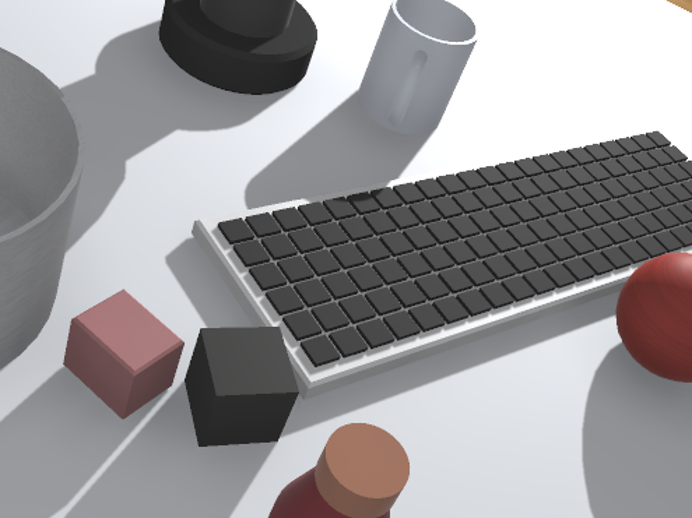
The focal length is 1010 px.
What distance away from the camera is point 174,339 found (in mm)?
488

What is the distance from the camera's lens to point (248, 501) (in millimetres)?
481

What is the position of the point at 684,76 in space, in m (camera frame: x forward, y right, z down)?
(0.952, 0.319, -0.173)

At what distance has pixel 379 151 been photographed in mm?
716

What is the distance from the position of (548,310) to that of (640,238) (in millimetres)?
121

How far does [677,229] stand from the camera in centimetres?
72.8

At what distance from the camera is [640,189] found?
753 mm

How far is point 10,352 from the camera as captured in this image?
1.605 ft

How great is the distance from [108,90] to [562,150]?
1.107 feet

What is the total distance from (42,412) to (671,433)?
0.359m

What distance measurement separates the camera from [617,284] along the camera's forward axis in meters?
0.669

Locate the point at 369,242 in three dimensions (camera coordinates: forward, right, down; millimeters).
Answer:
(615, 14, -10)

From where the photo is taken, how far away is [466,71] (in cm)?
83.4

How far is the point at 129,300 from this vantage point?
49.7cm

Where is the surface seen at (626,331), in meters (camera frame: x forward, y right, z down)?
(0.613, 0.170, 0.044)
